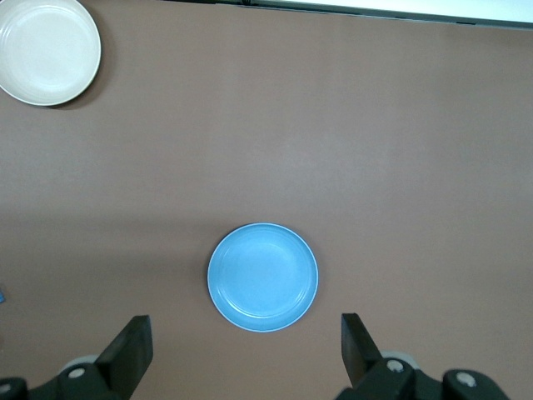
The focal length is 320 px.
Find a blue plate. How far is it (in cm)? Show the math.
Pixel: (262, 277)
Opposite edges: (207, 277), (318, 277)
Size in the image = 318 - 207 = 111 px
Real size ≈ 19.7 cm
Distance = focal length × real size / size in the image = 320 × 19.7 / 111 = 56.8 cm
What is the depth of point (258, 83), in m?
0.584
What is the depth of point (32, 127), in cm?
57.5
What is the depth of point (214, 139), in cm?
58.5
